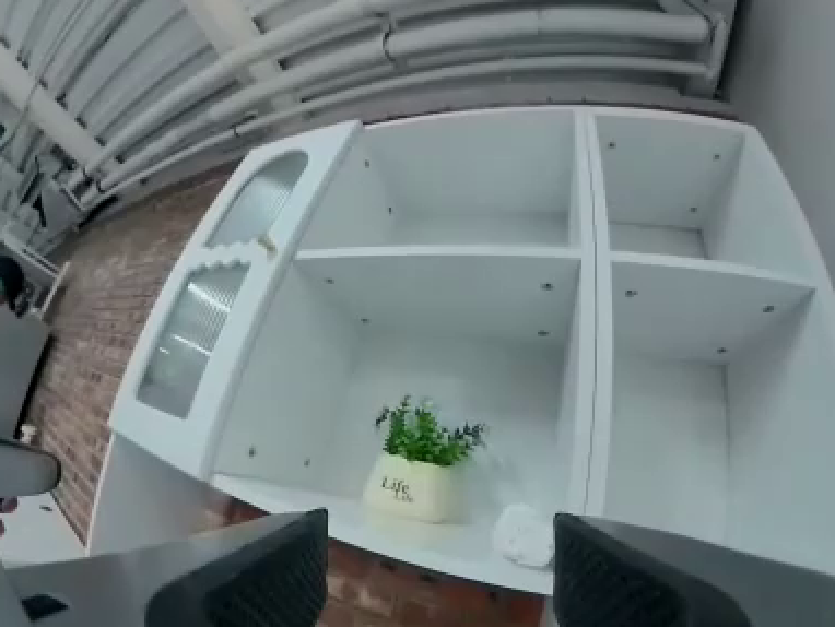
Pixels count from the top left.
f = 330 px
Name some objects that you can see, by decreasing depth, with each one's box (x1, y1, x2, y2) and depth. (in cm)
- potted green plant: [365, 395, 487, 522], 42.6 cm
- white round object: [492, 505, 555, 568], 26.6 cm

